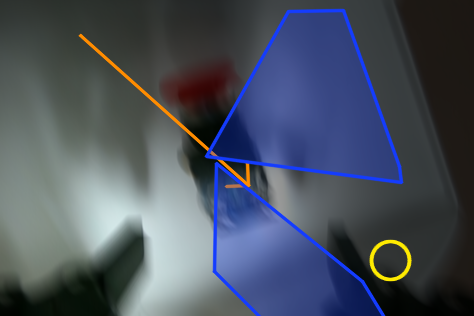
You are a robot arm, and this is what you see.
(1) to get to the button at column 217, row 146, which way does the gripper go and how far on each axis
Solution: left: 10mm, up: 50mm, back: 10mm
